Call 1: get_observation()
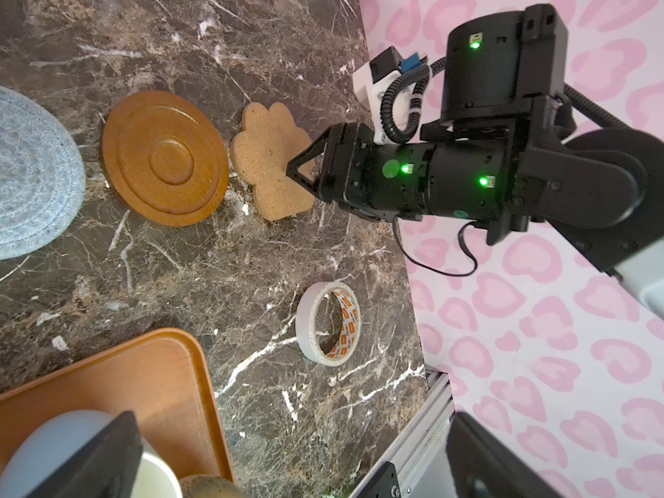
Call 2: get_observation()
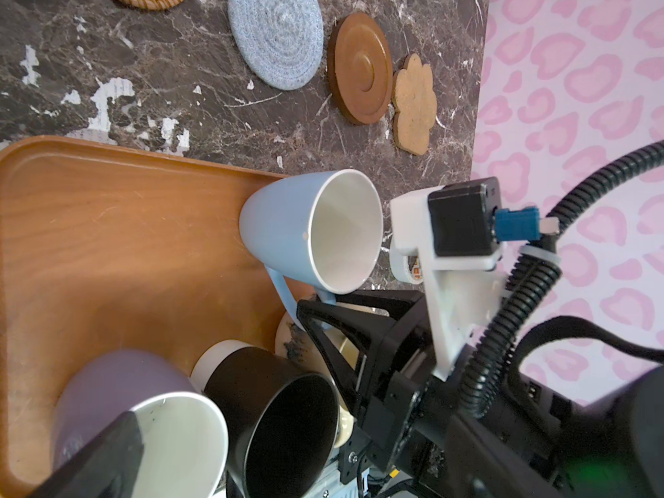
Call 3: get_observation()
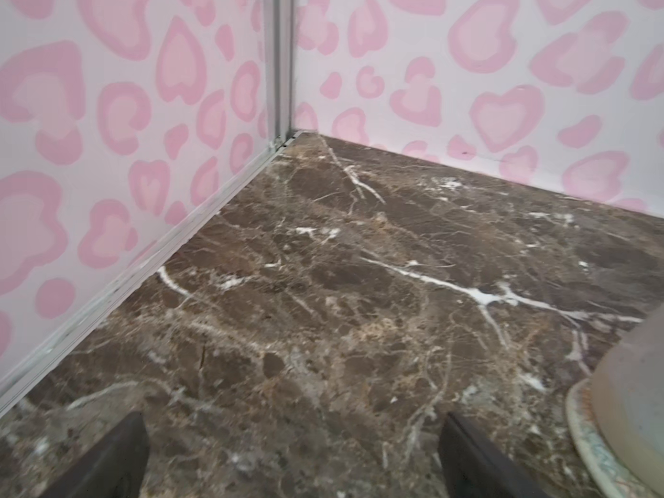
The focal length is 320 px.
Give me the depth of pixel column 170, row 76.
Looks like 30.1cm.

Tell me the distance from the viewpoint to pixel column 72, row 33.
That's 20.9cm.

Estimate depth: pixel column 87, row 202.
Depth: 25.5cm.

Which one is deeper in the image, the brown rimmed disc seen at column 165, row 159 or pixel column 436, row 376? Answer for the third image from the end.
Pixel column 436, row 376 is further.

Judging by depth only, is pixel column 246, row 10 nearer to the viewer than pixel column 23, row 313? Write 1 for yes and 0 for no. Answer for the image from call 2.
0

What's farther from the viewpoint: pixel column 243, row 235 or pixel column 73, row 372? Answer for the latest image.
Pixel column 243, row 235 is the more distant one.

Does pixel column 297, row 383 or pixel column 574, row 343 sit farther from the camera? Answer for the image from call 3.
Pixel column 574, row 343 lies farther out.

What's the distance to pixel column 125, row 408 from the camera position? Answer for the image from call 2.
It's about 14.9cm away.

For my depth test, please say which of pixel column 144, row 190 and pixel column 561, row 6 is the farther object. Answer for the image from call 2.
I'd go with pixel column 561, row 6.

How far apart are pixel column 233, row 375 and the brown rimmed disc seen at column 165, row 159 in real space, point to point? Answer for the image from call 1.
About 19.9cm, straight-line.

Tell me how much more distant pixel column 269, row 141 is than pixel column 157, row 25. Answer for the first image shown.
It's 8.0cm deeper.

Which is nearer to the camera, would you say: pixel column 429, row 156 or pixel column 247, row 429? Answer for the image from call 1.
Pixel column 429, row 156 is closer.

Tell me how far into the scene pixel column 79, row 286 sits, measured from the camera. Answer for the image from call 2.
Somewhere near 19.3cm.

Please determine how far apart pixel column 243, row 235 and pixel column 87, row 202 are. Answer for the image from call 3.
They're about 13.8cm apart.

